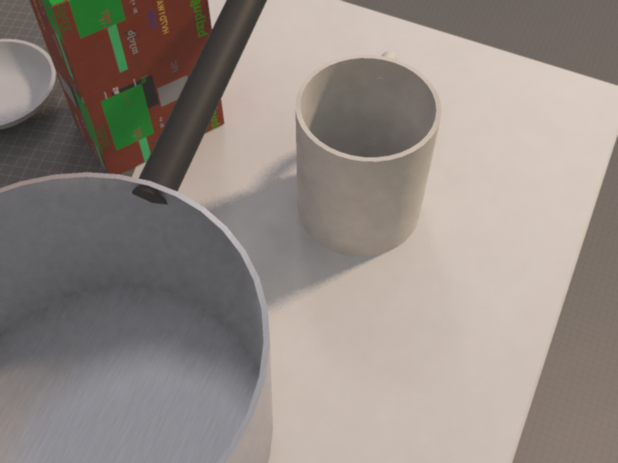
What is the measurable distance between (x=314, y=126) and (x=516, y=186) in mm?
156

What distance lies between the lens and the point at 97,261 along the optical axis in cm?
46.6

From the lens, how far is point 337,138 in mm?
532

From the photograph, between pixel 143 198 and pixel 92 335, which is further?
pixel 92 335

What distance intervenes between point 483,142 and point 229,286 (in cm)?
24.6

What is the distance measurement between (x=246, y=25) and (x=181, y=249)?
138mm

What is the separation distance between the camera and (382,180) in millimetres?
442

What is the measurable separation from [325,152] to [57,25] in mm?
170

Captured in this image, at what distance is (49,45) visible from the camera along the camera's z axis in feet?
1.625

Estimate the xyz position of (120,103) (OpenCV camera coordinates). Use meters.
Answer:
(-0.125, -0.085, 0.499)

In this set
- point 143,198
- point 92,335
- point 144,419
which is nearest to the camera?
point 143,198

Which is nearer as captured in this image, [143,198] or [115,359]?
[143,198]

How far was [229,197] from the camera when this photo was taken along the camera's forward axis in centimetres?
53.8

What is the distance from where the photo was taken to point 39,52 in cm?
59.0

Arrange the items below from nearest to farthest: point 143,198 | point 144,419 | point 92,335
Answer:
point 143,198 < point 144,419 < point 92,335

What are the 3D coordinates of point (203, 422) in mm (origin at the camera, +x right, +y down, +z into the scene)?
(-61, 111, 440)

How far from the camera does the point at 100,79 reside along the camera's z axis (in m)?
0.475

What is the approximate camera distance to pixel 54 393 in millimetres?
450

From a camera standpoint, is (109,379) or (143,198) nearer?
(143,198)

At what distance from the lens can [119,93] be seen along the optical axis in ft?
1.616

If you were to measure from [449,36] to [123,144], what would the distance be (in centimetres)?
28.7

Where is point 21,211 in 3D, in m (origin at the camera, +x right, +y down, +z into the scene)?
(-0.157, -0.011, 0.411)

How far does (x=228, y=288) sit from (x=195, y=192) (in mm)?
129
